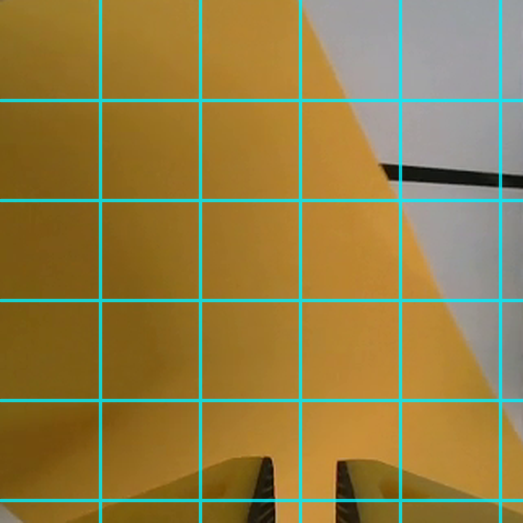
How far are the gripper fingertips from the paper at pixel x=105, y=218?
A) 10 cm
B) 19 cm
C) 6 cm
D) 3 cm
C
